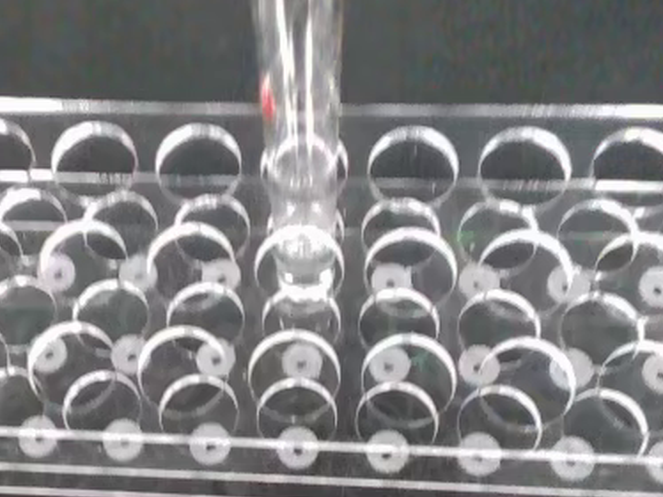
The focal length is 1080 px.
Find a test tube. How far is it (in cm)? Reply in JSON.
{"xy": [298, 9], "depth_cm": 19.1}
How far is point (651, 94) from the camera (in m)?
0.318
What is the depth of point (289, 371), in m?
0.299
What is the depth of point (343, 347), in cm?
30.0
